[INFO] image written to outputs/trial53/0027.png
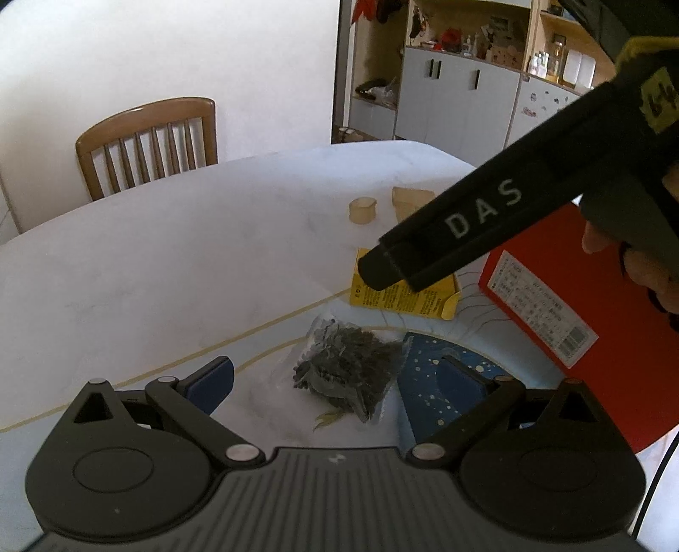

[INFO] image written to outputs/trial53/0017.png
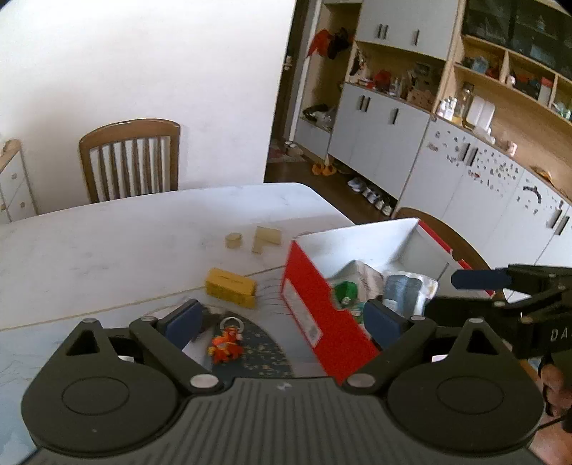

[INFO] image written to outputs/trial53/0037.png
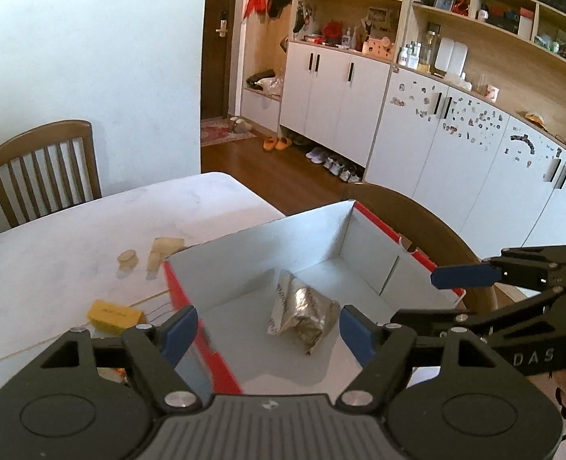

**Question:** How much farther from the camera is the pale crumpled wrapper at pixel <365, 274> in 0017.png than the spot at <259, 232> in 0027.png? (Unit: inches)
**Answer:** 5.0 inches

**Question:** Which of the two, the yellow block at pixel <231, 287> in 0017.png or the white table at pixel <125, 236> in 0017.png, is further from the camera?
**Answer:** The white table

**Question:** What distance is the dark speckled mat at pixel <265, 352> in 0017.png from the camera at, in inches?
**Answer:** About 12.9 inches

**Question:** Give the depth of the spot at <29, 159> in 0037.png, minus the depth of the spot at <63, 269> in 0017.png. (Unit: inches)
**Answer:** 18.7 inches

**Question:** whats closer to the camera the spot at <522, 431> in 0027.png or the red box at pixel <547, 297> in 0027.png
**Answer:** The spot at <522, 431> in 0027.png

